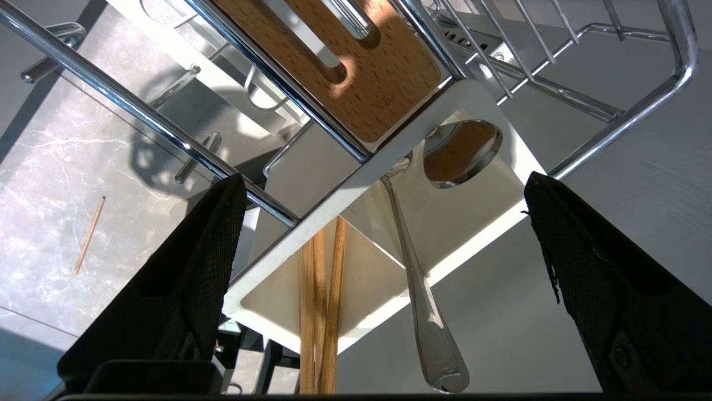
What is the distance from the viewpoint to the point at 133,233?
83.9 centimetres

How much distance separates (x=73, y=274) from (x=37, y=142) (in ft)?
1.132

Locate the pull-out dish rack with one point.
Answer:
(639, 94)

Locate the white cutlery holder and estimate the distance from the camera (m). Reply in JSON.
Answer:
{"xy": [473, 101], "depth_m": 0.143}

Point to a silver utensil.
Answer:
[428,312]

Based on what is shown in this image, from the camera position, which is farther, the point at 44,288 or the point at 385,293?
the point at 44,288

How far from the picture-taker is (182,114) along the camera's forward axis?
709mm

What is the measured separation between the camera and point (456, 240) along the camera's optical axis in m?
0.186

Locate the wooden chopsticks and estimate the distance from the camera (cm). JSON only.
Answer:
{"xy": [319, 312], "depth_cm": 20.4}

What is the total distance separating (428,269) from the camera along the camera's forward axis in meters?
0.190

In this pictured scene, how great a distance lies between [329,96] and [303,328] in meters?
0.126

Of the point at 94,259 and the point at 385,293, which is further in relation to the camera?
the point at 94,259

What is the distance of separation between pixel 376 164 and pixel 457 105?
0.039 m

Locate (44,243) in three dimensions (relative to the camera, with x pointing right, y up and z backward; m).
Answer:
(-0.707, -0.084, -0.822)

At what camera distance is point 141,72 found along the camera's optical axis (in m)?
0.661

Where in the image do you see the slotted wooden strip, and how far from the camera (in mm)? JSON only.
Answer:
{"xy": [384, 84], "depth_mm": 139}

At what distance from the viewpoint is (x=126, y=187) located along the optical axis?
2.552 ft

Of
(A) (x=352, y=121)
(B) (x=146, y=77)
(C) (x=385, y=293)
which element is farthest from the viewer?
(B) (x=146, y=77)

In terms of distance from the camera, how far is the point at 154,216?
2.703 ft

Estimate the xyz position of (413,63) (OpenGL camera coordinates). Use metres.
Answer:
(0.022, 0.054, -0.136)

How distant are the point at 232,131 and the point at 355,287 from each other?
2.038 ft

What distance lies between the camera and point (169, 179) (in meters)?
0.773
